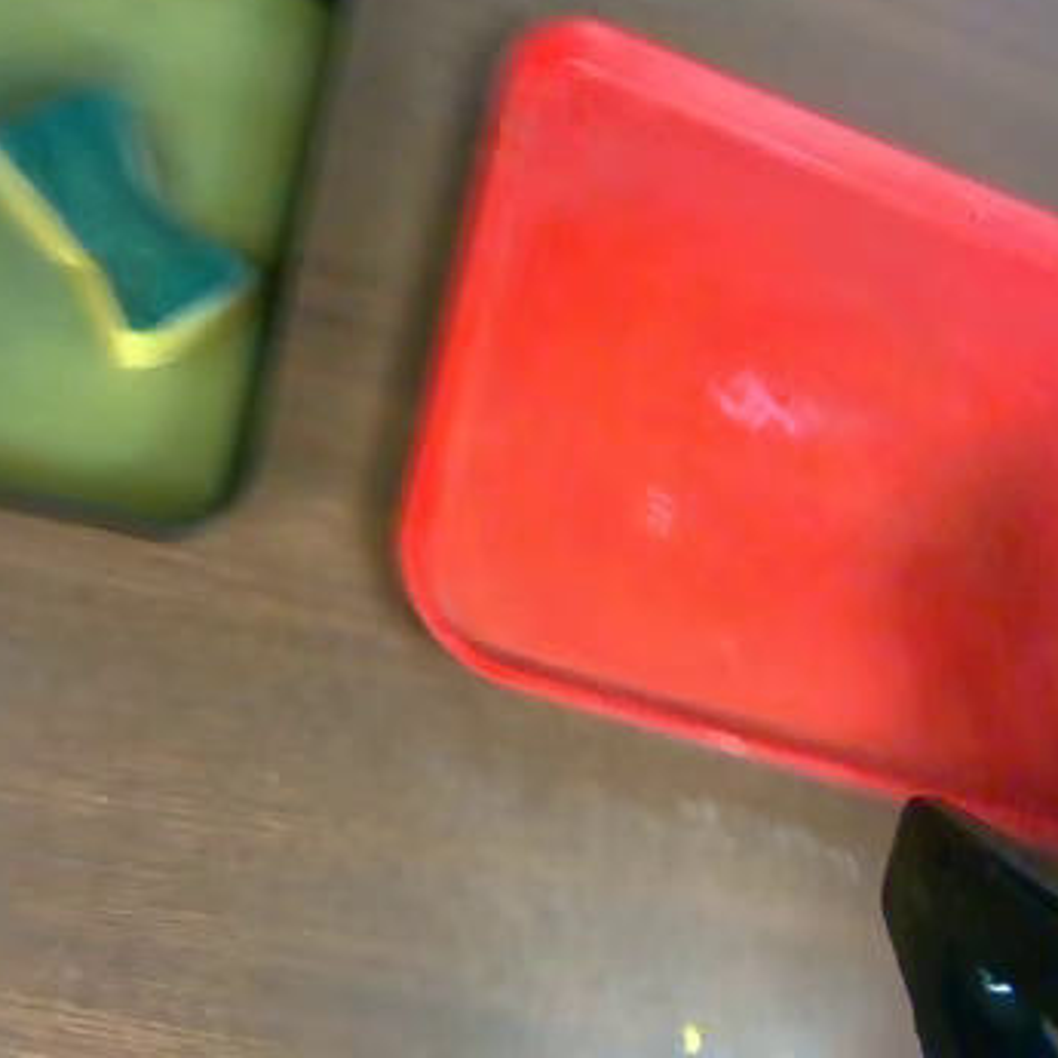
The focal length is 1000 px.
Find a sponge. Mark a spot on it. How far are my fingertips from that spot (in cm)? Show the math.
Where the fingertips would meet: pixel (395, 860), depth ≈ 9.5 cm
Sponge: pixel (65, 173), depth ≈ 33.1 cm
Forward = object depth - fingertip depth = 33.1 - 9.5 = 23.6 cm
Right of the fingertips ≈ -11.2 cm
Down from the fingertips ≈ -14.5 cm
Straight-line distance = sqrt(forward^2 + right^2 + down^2) = sqrt(23.6^2 + (-11.2)^2 + (-14.5)^2) = 29.9 cm
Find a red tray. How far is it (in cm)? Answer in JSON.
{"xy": [847, 519], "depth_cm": 41.0}
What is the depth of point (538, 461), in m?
0.377
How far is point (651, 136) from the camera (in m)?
0.447
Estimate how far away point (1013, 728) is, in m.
0.401
